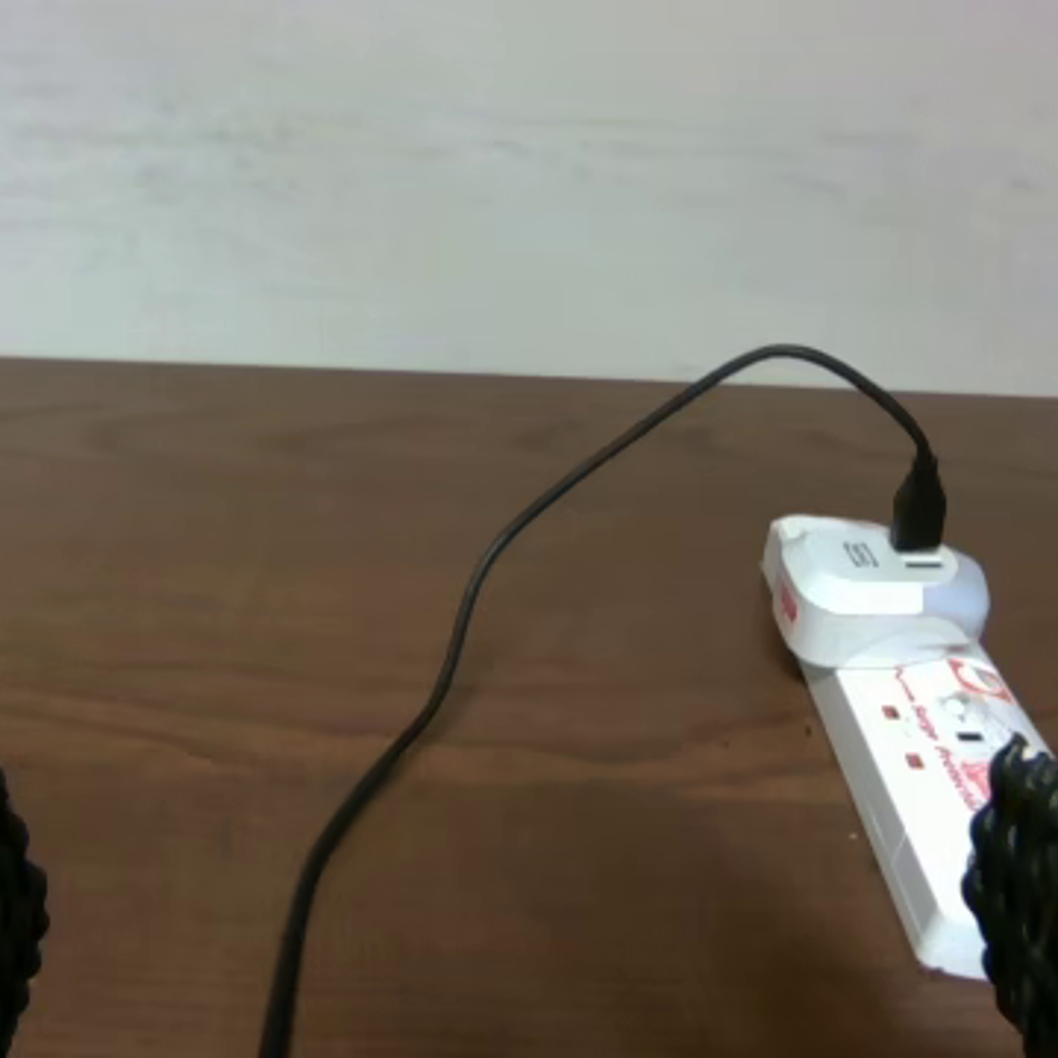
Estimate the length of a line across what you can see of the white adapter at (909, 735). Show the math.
Real span ≈ 6.1 cm
Edges: (842, 764), (1010, 694)
Span in the image = √((1010 − 842)² + (764 − 694)²) = 182 px
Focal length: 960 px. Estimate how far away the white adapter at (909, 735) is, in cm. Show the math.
Depth = focal length × real span ÷ span in the image = 960 × 6.1 ÷ 182 = 32.2 cm
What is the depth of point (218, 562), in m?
0.429
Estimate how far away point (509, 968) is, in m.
0.262
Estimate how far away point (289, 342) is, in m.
0.615
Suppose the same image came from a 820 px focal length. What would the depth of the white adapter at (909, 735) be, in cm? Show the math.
Depth = focal length × real span ÷ span in the image = 820 × 6.1 ÷ 182 = 27.5 cm
